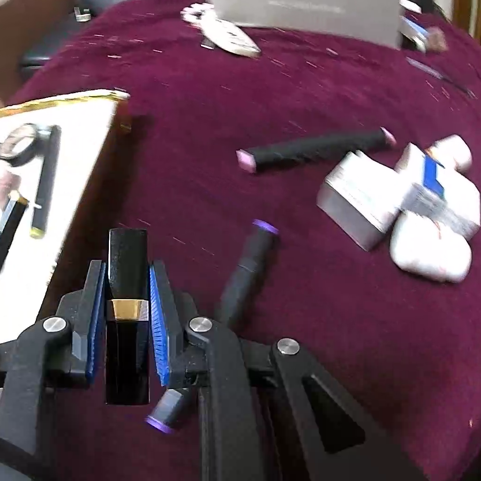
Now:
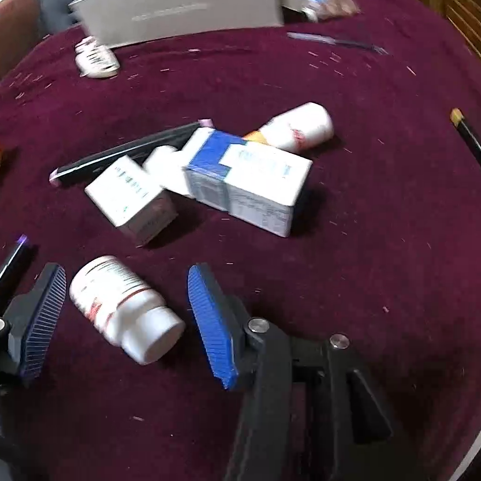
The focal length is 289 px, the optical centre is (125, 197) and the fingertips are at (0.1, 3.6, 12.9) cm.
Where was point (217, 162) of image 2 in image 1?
[435, 180]
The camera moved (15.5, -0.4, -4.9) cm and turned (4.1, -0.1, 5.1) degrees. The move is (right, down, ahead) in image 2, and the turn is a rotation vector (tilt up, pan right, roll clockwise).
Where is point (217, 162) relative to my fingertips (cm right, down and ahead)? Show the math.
Match in image 1: (435, 180)
Lens distortion: too large to triangulate
Depth by eye ≈ 16.1 cm
Right of the camera ≈ 5.4 cm
Down from the camera ≈ -2.1 cm
From the fingertips = (right, down, depth) - fingertips = (5.4, -2.1, 16.1) - (0.1, 3.6, 12.9) = (5.3, -5.7, 3.2) cm
Would the fingertips close on that exact spot? no
